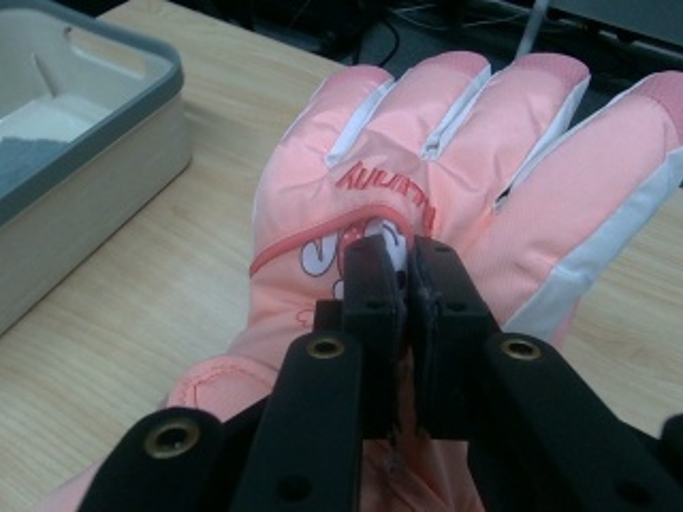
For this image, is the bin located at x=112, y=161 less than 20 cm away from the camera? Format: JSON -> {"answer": false}
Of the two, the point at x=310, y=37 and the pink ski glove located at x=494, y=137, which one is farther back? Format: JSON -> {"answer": "point at x=310, y=37"}
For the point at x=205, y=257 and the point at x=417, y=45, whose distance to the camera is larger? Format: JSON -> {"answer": "point at x=417, y=45"}
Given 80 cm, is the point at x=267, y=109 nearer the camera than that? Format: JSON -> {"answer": true}
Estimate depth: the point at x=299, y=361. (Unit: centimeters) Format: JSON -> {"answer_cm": 6.9}
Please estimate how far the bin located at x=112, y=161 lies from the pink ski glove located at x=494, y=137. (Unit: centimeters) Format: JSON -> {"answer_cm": 25.8}
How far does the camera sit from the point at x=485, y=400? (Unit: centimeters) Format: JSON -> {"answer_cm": 6.8}
